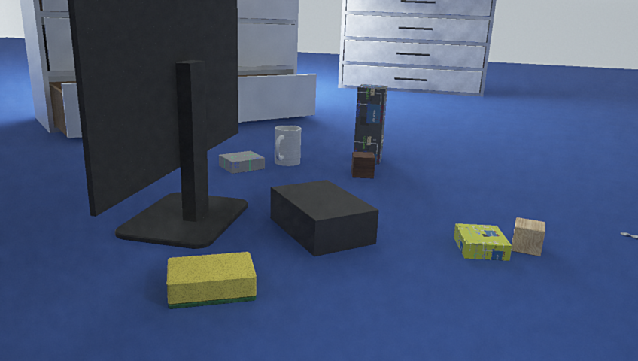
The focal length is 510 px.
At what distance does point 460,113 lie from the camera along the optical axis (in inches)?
82.55

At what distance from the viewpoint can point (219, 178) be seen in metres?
1.153

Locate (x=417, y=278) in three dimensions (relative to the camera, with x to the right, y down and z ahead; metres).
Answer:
(0.144, 0.143, 0.742)

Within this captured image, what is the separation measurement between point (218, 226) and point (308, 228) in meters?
0.170

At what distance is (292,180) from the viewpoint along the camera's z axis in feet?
3.817

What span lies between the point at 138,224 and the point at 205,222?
0.111 m

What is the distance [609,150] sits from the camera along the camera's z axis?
1.579 meters

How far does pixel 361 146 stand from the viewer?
1312 mm

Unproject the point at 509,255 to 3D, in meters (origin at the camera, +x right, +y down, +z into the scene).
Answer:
(0.302, 0.119, 0.805)

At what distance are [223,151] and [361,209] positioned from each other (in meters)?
0.654

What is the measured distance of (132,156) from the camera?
711 mm

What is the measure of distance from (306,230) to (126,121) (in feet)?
1.025

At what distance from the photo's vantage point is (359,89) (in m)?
1.270

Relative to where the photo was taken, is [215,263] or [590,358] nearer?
[590,358]

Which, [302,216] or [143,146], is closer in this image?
[143,146]

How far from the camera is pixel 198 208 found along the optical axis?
88.7 cm

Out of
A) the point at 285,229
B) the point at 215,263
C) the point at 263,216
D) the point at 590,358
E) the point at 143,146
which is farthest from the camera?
the point at 263,216

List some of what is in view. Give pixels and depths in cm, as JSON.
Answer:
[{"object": "monitor", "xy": [157, 110], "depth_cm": 76.8}, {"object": "mug", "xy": [287, 145], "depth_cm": 125.4}, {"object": "box", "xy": [241, 162], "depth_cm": 119.6}]
